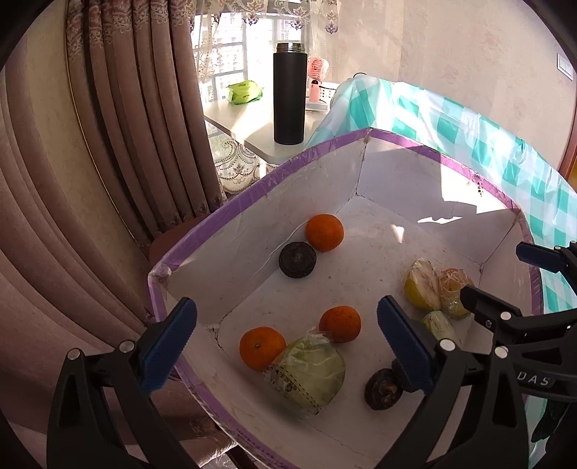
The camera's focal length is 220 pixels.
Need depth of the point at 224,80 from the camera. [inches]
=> The camera is 36.3 inches from the point at 224,80.
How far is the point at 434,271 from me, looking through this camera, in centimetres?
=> It's about 21.7 centimetres away.
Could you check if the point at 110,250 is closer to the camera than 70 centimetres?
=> yes
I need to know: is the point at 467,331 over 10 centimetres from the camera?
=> yes
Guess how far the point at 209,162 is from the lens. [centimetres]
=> 69.7 centimetres.
